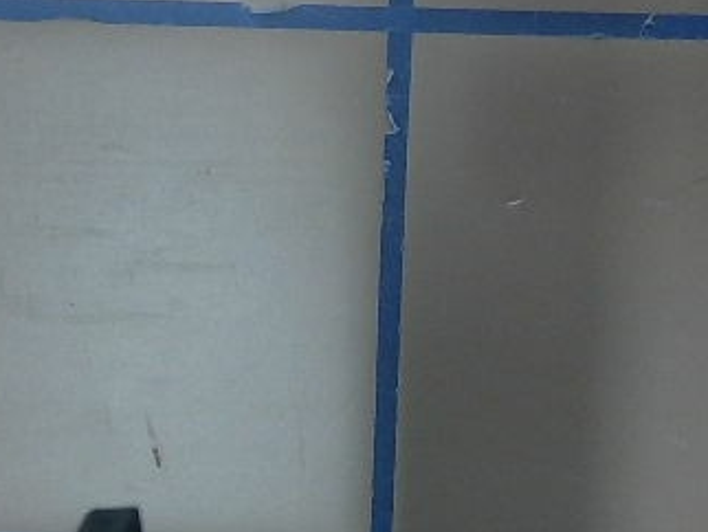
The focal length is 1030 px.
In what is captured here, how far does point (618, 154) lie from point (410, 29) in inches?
3.95

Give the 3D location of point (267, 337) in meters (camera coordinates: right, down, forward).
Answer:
(-0.037, 0.031, 0.442)

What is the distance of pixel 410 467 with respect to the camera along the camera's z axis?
0.457 metres

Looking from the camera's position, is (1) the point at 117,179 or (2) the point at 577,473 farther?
(2) the point at 577,473

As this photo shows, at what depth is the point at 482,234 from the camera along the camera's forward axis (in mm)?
432

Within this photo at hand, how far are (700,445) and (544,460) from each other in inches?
2.74

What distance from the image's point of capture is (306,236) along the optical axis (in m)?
0.432

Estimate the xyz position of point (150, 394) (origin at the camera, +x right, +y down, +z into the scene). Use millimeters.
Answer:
(-88, 56, 449)

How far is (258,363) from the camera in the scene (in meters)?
0.445

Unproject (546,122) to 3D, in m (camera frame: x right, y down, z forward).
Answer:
(0.079, -0.059, 0.421)

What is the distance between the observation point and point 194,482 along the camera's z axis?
459 millimetres

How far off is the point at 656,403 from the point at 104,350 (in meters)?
0.241

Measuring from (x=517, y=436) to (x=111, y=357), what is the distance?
181 mm

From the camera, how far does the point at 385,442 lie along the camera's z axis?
45.4cm

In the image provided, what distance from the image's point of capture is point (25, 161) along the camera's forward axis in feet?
1.397

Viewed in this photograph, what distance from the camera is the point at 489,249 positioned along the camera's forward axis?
433mm

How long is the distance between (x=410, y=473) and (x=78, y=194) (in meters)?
0.187

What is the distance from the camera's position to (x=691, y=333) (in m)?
0.441

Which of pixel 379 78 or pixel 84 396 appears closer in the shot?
pixel 379 78

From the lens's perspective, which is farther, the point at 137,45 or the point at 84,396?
the point at 84,396

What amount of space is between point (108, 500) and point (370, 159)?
0.632 ft
